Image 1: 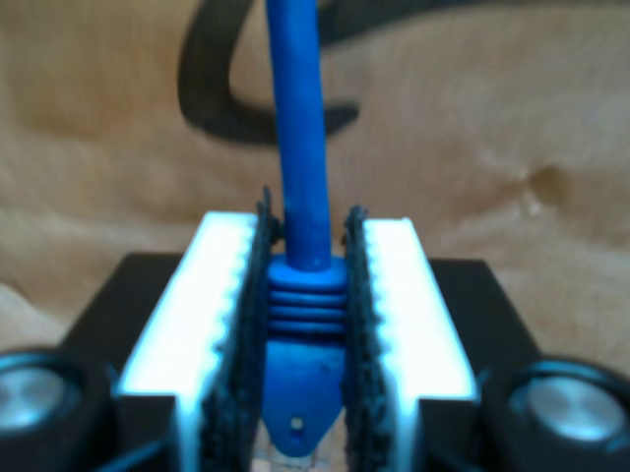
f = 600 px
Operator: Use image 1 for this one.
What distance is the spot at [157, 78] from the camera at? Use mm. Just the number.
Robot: 178
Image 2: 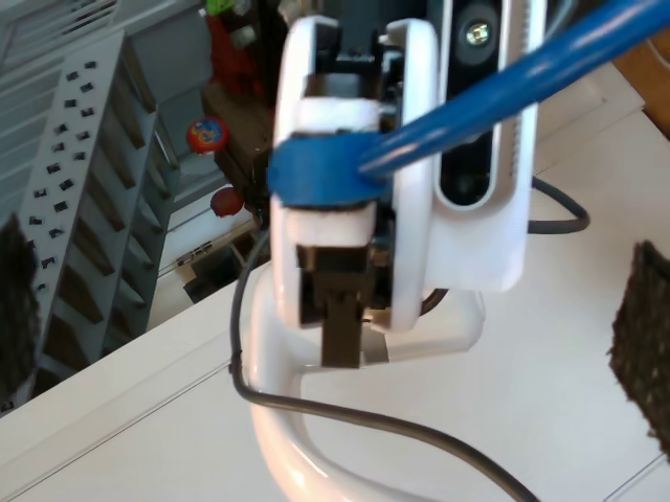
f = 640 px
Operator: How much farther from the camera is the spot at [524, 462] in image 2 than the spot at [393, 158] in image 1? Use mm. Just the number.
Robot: 1382
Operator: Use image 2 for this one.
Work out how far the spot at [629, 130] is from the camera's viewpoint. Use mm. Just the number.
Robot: 1987
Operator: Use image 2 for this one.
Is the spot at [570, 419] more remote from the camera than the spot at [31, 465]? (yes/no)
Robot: yes
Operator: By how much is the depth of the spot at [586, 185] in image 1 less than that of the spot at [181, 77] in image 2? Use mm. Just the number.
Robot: 3943
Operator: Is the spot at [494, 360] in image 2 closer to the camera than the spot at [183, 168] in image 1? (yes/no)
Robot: no
